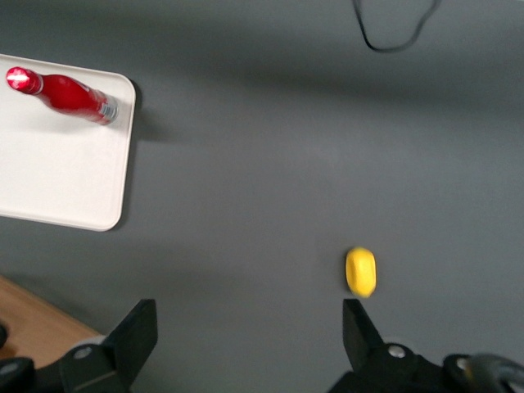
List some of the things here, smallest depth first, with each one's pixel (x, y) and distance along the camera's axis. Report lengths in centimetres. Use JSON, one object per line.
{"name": "red bottle", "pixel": [63, 94], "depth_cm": 40.8}
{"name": "yellow oval object", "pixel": [360, 269], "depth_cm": 52.4}
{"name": "white tray", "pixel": [56, 169], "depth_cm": 54.2}

